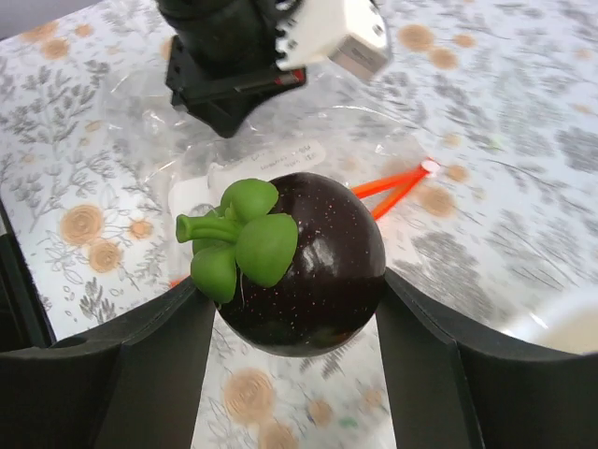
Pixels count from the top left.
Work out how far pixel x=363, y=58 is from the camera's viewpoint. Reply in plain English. Looking through the camera, pixel x=363, y=58 is about 232 millimeters away.
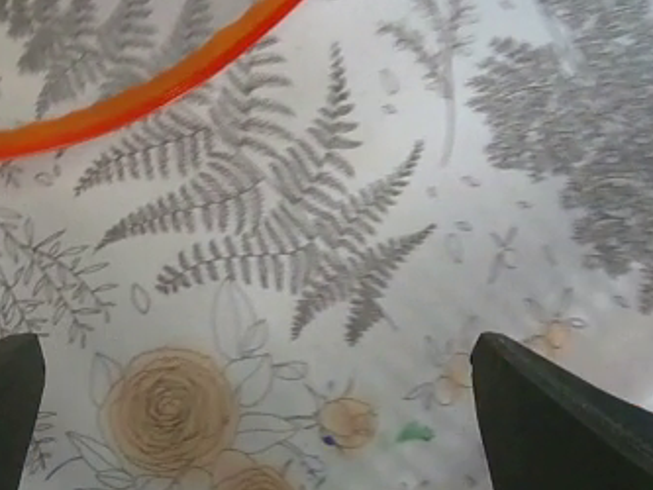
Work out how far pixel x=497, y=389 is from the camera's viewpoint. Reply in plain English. Looking through the camera, pixel x=497, y=389 is about 136 millimeters away.
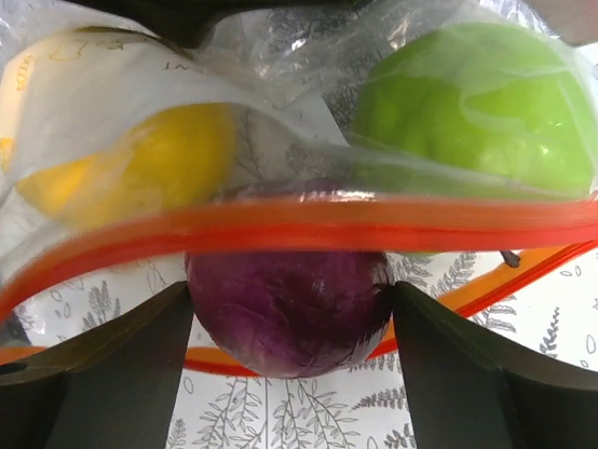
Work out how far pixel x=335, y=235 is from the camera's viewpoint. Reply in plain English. Looking through the camera, pixel x=335, y=235 is about 108 millimeters away.
